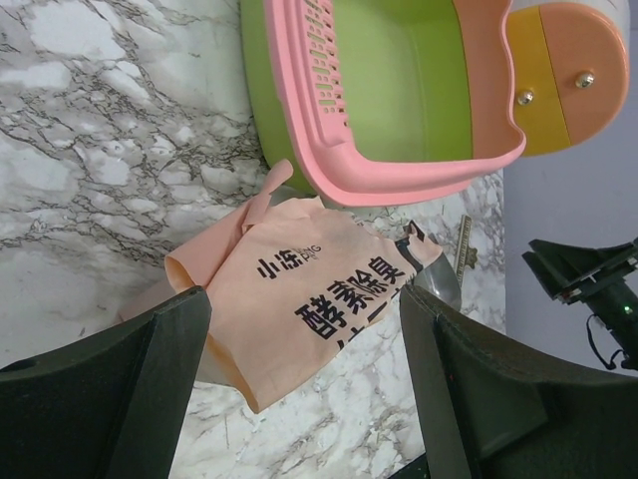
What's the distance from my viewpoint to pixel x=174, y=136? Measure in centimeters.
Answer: ~32.2cm
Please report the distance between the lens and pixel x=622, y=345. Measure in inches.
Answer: ~20.6in
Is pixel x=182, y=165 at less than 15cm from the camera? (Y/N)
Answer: N
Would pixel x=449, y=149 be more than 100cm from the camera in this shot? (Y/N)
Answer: N
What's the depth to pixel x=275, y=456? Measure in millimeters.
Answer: ~389mm
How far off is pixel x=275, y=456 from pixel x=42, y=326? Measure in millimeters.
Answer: ~249mm
